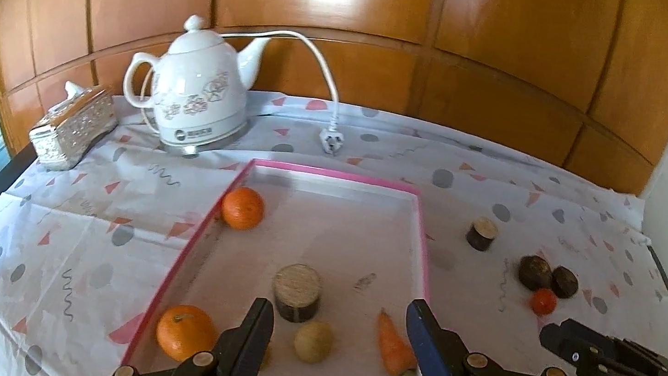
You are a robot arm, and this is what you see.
Once the image is turned upside down by a half-turn rotation, is the carrot on the right or left of the white floral electric kettle? Left.
To correct an aim that landed on the white floral electric kettle when the carrot was the target, which way in the image should it move, right or left? Right.
Which way does the dark log-like cylinder at (296, 292) slide in the picture if it's pulled away from the large orange at (185, 331), right or left? Right.
